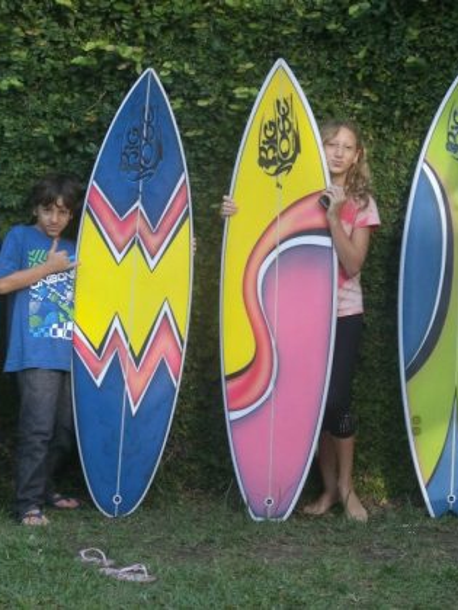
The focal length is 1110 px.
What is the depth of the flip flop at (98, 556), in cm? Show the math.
Edge pixels: (79, 551), (113, 562)
Actual size ~ 11.8 cm
Apparent size = sqrt((113 - 79)**2 + (562 - 551)**2) = 36 px
Depth = focal length * actual size / apparent size = 1110 * 11.8 / 36 = 363.8 cm
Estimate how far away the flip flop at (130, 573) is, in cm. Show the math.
Edge pixels: (100, 572), (149, 572)
Actual size ~ 15.4 cm
Apparent size = 149 - 100 = 49 px
Depth = focal length * actual size / apparent size = 1110 * 15.4 / 49 = 348.9 cm
